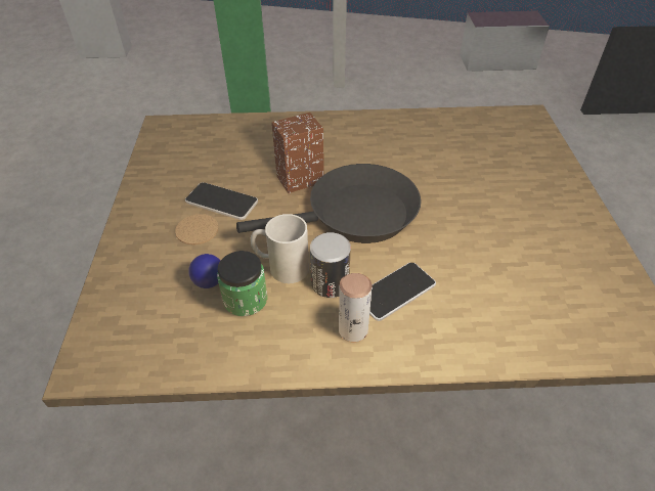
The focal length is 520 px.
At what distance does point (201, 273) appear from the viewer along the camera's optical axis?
3.180 feet

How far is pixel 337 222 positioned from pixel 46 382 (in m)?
1.272

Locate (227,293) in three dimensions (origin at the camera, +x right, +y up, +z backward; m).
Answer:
(-0.176, -0.084, -0.920)

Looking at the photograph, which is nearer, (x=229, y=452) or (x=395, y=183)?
(x=395, y=183)

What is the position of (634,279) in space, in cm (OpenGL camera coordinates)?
(60.3, -6.7, -102.5)

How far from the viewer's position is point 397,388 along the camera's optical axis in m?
0.878

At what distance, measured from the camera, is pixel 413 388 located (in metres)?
0.880

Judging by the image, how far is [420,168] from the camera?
1.274m

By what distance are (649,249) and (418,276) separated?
5.423 ft

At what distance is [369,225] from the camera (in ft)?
3.706

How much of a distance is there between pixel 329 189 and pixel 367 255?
0.679ft

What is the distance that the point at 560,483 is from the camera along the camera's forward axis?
1533 millimetres

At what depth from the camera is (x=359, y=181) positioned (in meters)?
1.224

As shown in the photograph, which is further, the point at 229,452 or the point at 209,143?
the point at 229,452

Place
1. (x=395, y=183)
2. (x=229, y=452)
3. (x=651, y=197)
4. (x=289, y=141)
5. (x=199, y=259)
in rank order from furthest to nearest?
(x=651, y=197), (x=229, y=452), (x=395, y=183), (x=289, y=141), (x=199, y=259)

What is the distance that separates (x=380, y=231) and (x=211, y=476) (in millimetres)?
956

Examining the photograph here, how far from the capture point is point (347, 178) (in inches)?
47.88
